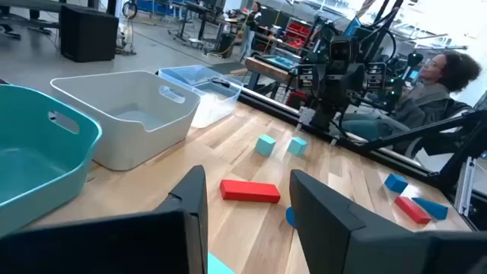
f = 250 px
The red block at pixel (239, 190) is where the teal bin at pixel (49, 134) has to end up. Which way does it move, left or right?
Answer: right
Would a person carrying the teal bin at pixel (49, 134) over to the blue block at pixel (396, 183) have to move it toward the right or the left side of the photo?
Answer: right
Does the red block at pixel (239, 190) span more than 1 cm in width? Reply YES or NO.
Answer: YES
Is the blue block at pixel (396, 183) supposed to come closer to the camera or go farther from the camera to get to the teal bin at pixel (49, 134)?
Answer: closer
